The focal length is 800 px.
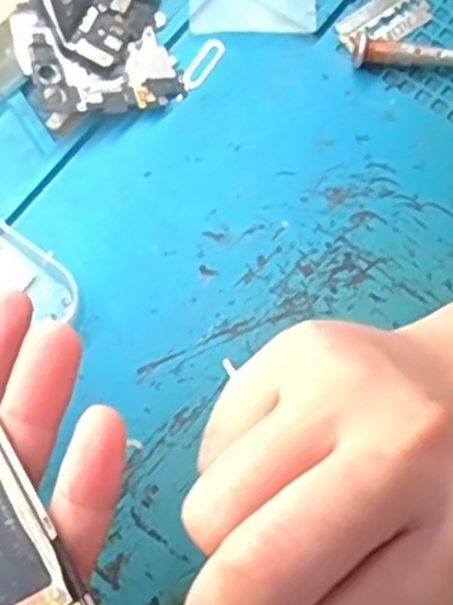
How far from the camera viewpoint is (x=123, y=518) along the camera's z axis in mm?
283

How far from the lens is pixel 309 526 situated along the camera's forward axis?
6.12 inches

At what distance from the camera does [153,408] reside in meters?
0.296

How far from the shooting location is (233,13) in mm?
353

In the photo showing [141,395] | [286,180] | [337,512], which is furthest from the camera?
[286,180]

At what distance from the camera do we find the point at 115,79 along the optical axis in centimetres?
33.3

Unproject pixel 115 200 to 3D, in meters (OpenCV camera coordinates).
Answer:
(-0.045, -0.041, 0.327)

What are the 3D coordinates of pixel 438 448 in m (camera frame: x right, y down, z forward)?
(0.046, 0.031, 0.172)

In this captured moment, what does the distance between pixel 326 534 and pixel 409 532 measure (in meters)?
0.022

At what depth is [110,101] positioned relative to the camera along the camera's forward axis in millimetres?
329

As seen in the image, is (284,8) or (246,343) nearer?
(246,343)

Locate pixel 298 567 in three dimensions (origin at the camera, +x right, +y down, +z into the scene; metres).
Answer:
(0.014, 0.051, 0.152)

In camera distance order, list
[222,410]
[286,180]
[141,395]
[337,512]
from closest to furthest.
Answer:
[337,512] < [222,410] < [141,395] < [286,180]

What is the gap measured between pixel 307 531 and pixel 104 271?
0.183 m

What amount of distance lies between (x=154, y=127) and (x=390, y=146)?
0.097 meters

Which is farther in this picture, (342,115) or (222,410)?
(342,115)

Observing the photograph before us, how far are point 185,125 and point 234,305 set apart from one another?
0.082 meters

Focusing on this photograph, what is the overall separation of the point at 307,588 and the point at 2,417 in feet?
0.307

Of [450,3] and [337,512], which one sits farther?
[450,3]

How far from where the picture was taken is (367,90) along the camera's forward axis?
34.5cm

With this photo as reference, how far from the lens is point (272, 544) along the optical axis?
153 mm

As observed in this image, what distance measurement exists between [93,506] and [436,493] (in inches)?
3.29

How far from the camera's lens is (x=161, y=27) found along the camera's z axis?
13.68 inches
